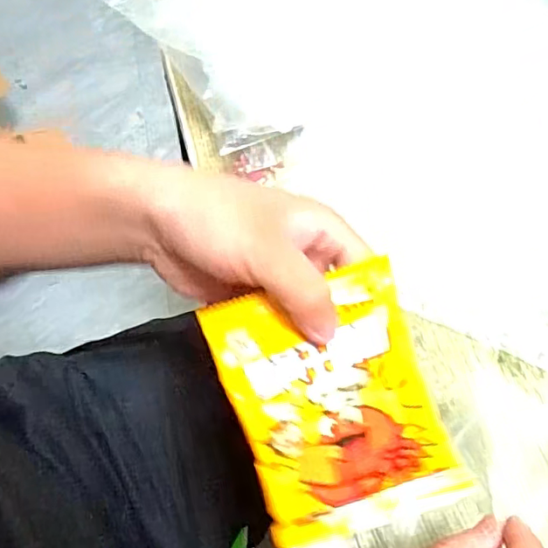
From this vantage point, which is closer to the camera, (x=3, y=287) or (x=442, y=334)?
(x=442, y=334)

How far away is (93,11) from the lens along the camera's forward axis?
1.482 meters

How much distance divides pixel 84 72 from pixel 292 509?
4.606 feet

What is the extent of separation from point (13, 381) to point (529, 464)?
1.164ft

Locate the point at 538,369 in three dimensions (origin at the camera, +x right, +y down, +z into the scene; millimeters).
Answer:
(168, 61, 358)

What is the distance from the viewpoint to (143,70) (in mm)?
1417

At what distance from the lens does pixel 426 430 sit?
0.869ft

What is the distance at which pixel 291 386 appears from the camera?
0.263 metres

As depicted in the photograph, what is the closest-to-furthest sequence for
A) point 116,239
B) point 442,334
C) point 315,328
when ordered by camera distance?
point 315,328 → point 116,239 → point 442,334

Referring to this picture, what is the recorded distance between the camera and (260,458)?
260mm

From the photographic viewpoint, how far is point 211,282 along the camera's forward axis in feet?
0.924

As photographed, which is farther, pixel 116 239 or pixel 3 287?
pixel 3 287

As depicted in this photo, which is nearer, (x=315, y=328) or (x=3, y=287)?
(x=315, y=328)

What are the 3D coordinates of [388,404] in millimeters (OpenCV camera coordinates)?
(54, 61, 263)

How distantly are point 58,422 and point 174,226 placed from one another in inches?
9.31

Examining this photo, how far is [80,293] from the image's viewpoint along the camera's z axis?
1.146 metres

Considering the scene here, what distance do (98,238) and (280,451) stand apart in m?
0.143

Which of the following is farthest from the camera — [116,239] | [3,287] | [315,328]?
[3,287]

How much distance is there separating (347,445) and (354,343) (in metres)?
0.048

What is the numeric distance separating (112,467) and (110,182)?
0.244 meters

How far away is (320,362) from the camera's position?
263mm

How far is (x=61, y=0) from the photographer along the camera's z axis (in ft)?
5.117

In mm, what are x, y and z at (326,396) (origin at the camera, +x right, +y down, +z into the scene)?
(25, 58, 261)
